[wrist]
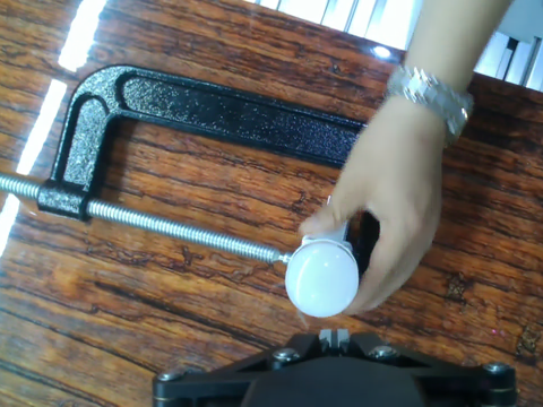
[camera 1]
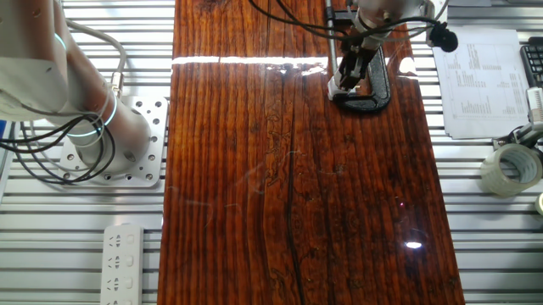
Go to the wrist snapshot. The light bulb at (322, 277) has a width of 4.8 centimetres.
